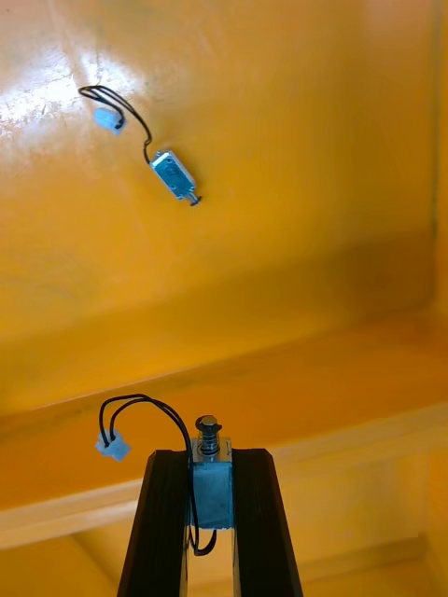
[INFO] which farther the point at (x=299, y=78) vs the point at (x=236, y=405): the point at (x=236, y=405)
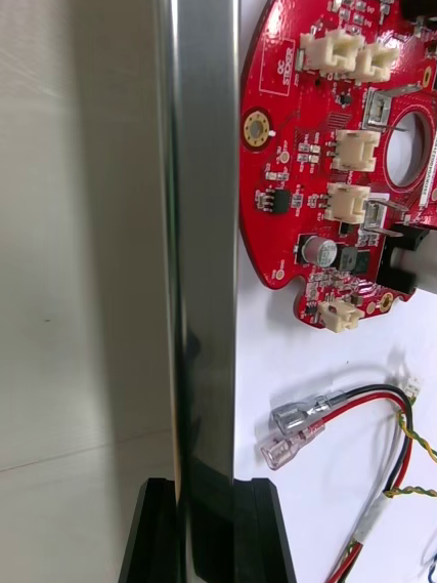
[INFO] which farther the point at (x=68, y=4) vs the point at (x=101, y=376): the point at (x=101, y=376)
